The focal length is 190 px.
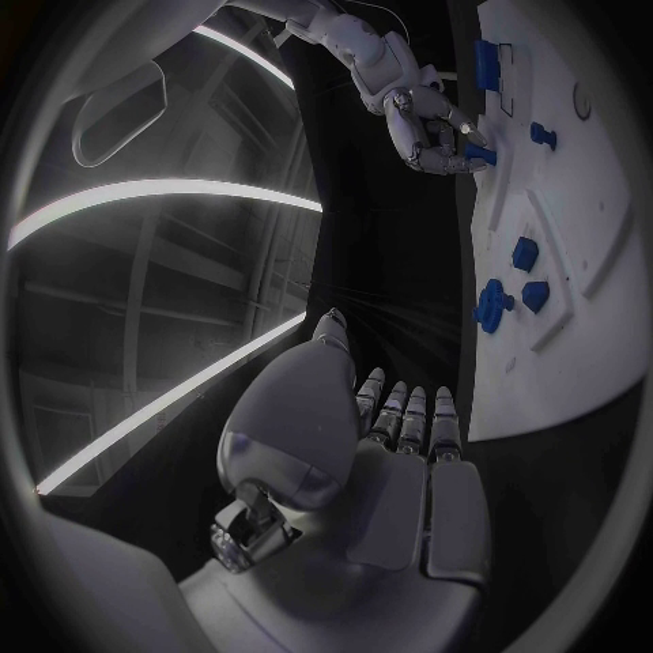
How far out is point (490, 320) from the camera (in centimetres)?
15.7

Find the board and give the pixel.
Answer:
(570,354)

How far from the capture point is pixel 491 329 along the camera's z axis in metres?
0.158

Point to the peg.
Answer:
(480, 154)
